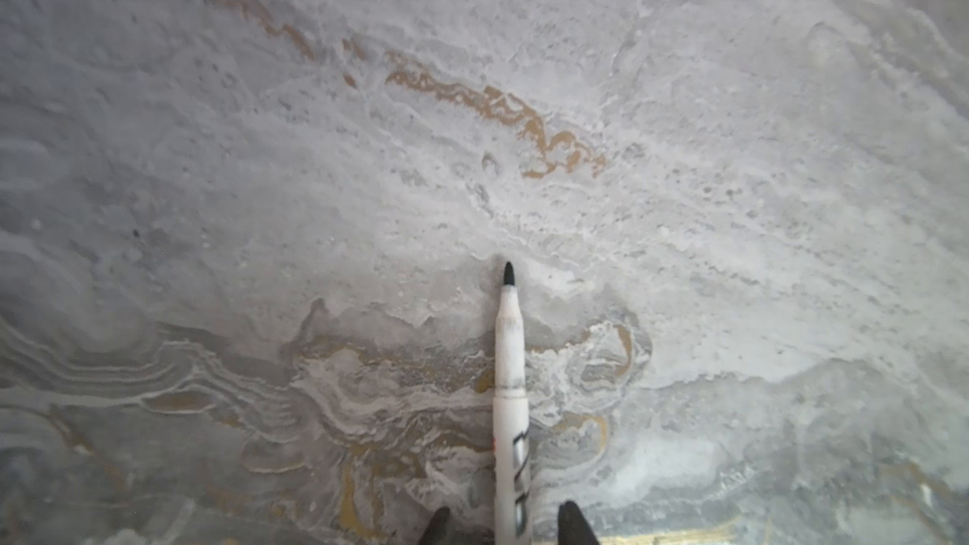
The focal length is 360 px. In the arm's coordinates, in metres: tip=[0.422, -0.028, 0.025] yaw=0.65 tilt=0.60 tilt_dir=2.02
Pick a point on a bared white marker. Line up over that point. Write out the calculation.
Bared white marker: at (510, 430)
Spot straight below the gripper: (507, 519)
Error right in the picture ≈ 0.001 m
Error up in the picture ≈ 0.022 m
Picture right, in the arm's axes = (cos(yaw), sin(yaw)) = (cos(0.65), sin(0.65)) = (0.796, 0.605)
Picture up, in the arm's axes = (-sin(yaw), cos(yaw)) = (-0.605, 0.796)
Move = error right × picture right + error up × picture up = 0.001 × (0.796, 0.605) + 0.022 × (-0.605, 0.796) = (-0.013, 0.018) m
Goal = tip + move = (0.422, -0.028) + (-0.013, 0.018) = (0.409, -0.010) m
Distance to move = √((-0.013)² + 0.018²) = 0.022 m
Lined up before the move (within 0.02 m)? 0.022 ≥ 0.02, so no
